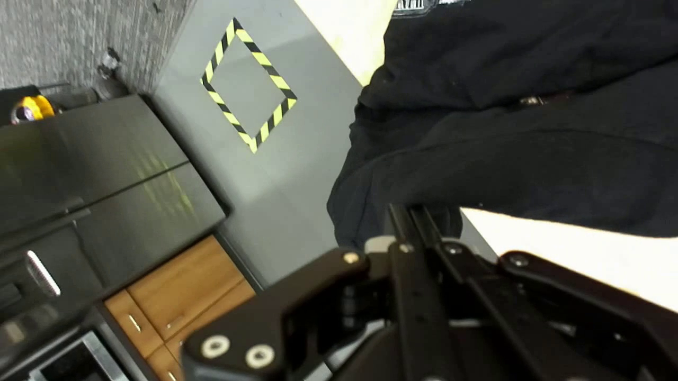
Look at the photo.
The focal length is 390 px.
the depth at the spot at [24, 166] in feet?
5.7 ft
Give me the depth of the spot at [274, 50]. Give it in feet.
5.4 ft
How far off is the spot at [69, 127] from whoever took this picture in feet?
6.3 ft
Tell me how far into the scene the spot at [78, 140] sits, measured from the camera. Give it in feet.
6.3 ft
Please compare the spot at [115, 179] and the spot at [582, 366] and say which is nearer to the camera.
The spot at [582, 366]
